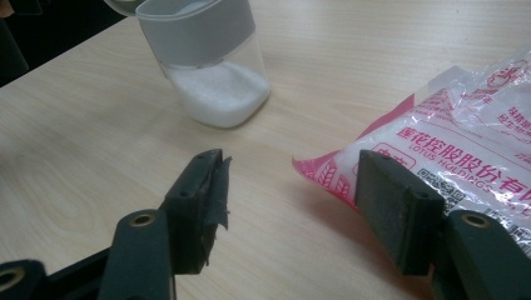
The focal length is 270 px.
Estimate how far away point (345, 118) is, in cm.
22.8
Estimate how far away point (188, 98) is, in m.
0.24
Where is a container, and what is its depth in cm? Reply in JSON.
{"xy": [207, 56], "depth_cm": 19.7}
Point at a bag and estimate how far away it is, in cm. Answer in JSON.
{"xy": [452, 150], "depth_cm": 12.6}
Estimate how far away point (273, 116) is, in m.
0.25
